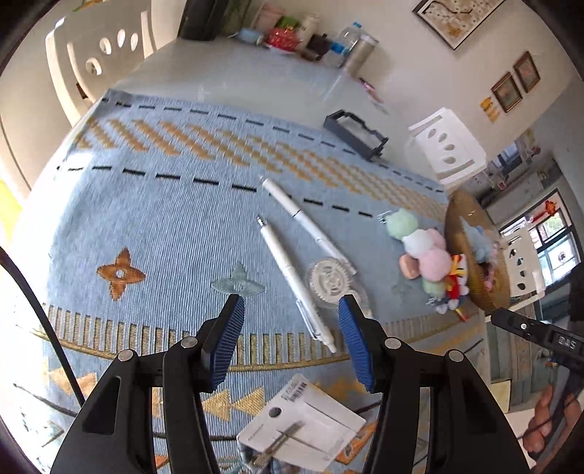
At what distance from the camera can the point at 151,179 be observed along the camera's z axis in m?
0.184

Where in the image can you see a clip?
[277, 443]

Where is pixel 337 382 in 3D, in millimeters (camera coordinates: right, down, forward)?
(43, 126, 172)

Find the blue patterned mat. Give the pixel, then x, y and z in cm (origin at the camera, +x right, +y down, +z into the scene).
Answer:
(153, 219), at (-11.8, -2.1, 17.1)

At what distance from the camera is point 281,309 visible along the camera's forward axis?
184 millimetres

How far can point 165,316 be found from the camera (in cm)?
14.4

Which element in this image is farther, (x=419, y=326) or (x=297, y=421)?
(x=419, y=326)

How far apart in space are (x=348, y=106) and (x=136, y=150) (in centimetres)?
47.5

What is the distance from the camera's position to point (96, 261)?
0.437ft

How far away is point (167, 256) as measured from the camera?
0.164 metres

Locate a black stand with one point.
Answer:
(356, 133)

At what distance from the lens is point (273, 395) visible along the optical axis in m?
0.148

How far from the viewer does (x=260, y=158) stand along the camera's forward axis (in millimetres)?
252

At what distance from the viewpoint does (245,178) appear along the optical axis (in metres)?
0.229

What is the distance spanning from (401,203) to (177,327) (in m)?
0.358

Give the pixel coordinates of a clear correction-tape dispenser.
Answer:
(330, 280)

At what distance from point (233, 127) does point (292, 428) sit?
1.082 feet

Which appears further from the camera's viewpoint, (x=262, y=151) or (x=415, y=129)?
(x=415, y=129)

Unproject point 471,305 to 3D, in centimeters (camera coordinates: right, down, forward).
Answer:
(35.2, 11.9, 31.8)

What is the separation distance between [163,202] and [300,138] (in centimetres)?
21.5

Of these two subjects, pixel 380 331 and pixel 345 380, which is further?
pixel 345 380
